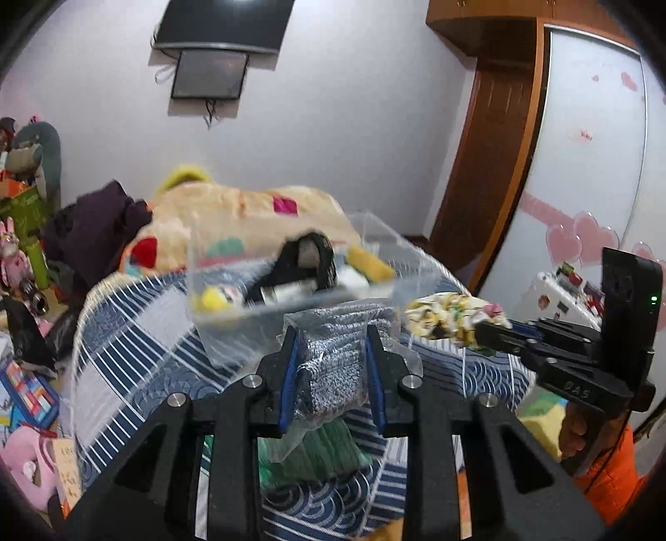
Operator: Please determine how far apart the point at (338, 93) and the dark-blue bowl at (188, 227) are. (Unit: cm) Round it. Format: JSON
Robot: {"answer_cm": null}
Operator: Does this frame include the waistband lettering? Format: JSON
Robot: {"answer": false}
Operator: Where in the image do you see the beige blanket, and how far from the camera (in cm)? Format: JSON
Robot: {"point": [250, 208], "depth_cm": 74}
